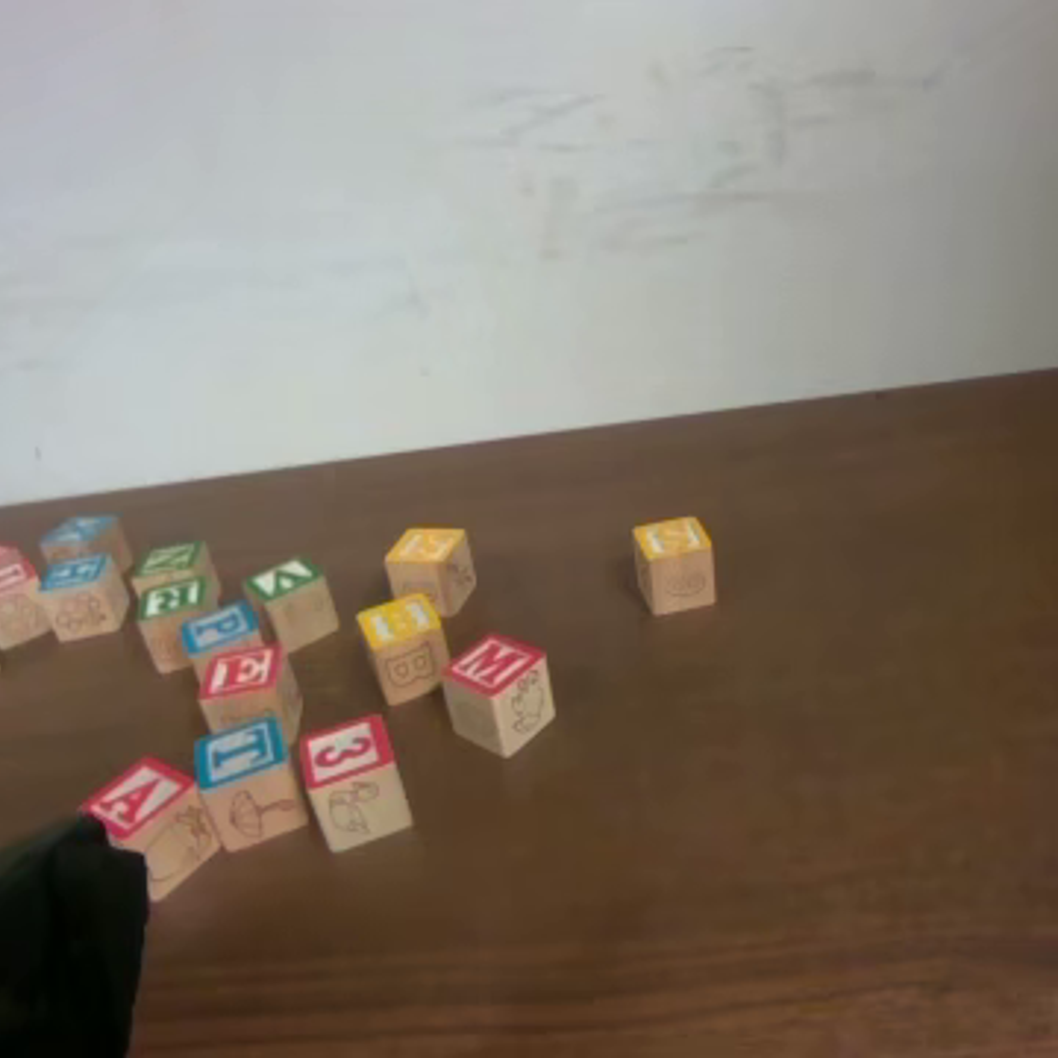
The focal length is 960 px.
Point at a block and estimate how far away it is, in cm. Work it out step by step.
Pixel: (348, 765)
Edge pixels: (335, 726), (370, 838)
Size in pixels = sqrt((370 - 335)^2 + (838 - 726)^2) = 117 px
Real size: about 4.1 cm
Depth = focal length * real size / size in pixels = 960 * 4.1 / 117 = 33.6 cm
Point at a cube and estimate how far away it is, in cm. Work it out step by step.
Pixel: (251, 789)
Edge pixels: (229, 729), (266, 838)
Size in pixels = sqrt((266 - 229)^2 + (838 - 729)^2) = 115 px
Real size: about 4.1 cm
Depth = focal length * real size / size in pixels = 960 * 4.1 / 115 = 34.2 cm
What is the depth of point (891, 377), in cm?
62.8
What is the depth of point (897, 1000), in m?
0.261
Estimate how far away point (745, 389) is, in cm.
62.8
